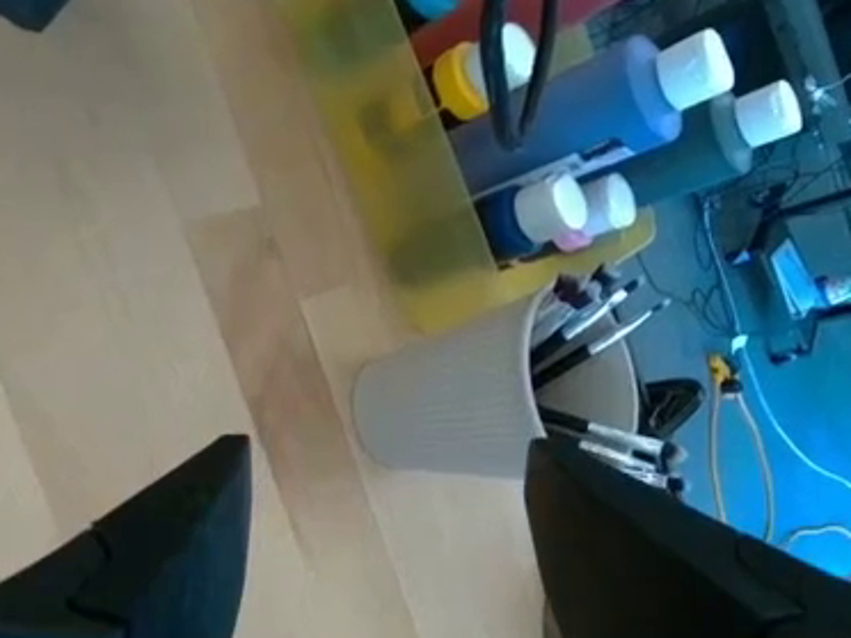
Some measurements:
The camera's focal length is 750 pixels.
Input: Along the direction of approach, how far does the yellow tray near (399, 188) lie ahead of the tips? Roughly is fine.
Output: 27 centimetres
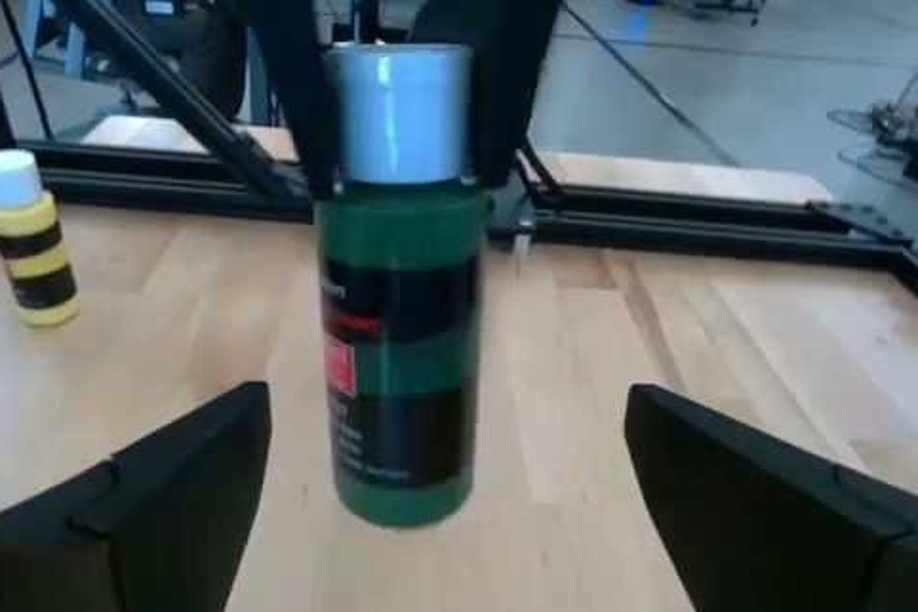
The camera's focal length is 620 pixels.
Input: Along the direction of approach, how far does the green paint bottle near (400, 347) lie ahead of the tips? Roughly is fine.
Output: 1 centimetre
